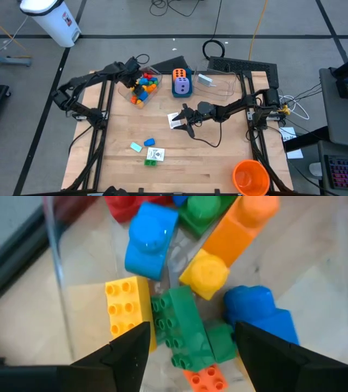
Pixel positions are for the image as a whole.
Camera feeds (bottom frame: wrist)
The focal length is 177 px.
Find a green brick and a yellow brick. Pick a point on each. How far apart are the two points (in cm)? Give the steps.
Green brick: pixel (179, 326), depth ≈ 13.9 cm
Yellow brick: pixel (122, 307), depth ≈ 14.4 cm
Gap in the image plane ≈ 4.9 cm
Depth gap = 14.4 - 13.9 = 0.5 cm
Distance = √(gap in the image plane² + depth gap²) = √(4.9² + 0.5²) = 4.9 cm
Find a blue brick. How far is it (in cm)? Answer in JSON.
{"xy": [148, 238], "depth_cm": 12.8}
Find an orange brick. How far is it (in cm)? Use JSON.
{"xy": [247, 220], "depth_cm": 13.4}
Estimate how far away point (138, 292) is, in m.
0.140
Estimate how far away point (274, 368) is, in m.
0.070
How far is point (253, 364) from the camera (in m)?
0.085
